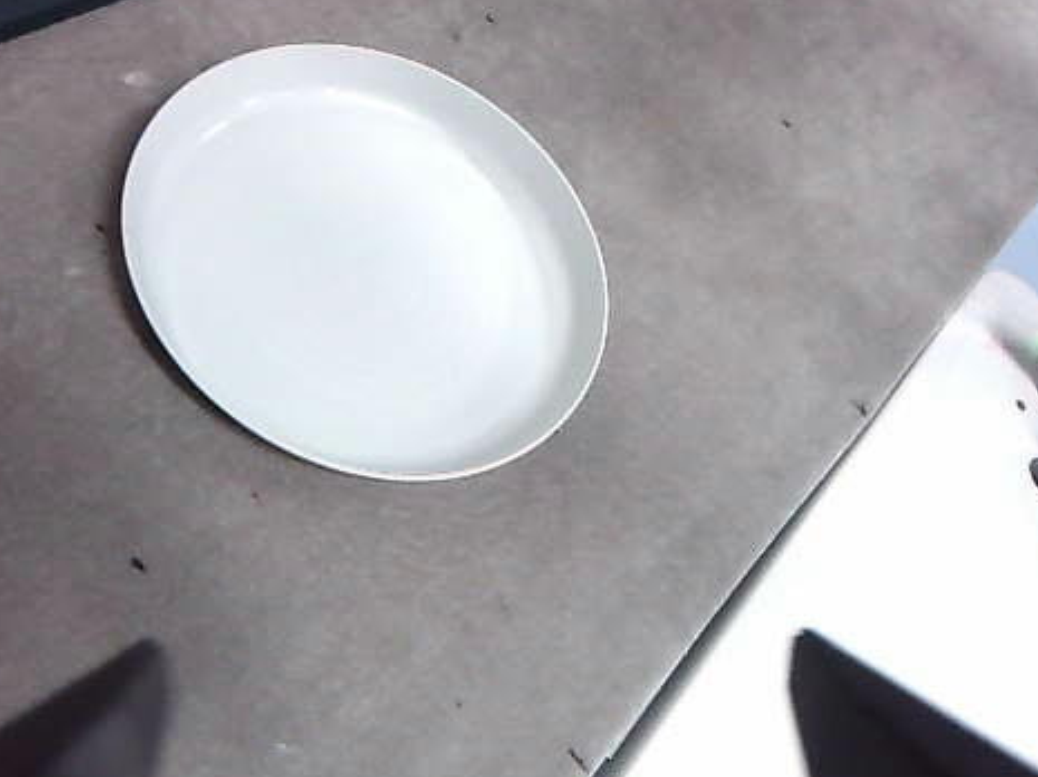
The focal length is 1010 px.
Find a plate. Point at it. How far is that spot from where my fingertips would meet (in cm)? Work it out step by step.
Where the fingertips would meet: at (489, 662), depth ≈ 12.3 cm
Plate: at (367, 262), depth ≈ 39.2 cm
Ahead = object depth - fingertip depth = 39.2 - 12.3 = 26.9 cm
Right of the fingertips ≈ -4.5 cm
Down from the fingertips ≈ -9.0 cm
Distance = √(ahead² + right² + down²) = √(26.9² + (-4.5)² + (-9.0)²) = 28.7 cm
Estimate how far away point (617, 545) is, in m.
0.387
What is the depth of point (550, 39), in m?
0.487
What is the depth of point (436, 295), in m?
0.397
